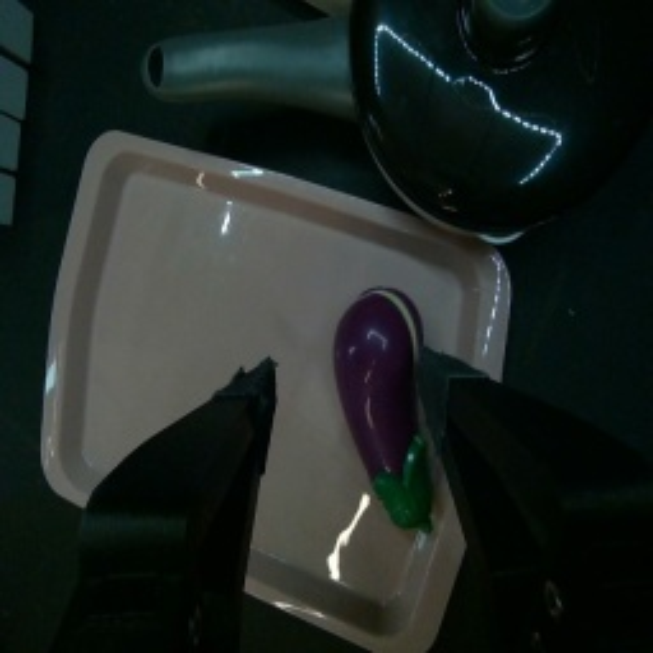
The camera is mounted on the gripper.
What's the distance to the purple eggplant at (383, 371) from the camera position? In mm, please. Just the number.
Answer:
170
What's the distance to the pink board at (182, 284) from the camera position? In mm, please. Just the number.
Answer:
225
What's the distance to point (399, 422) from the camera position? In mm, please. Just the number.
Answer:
171
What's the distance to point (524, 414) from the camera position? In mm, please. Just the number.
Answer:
93
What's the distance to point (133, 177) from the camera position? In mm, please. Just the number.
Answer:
229
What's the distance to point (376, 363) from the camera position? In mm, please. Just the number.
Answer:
170
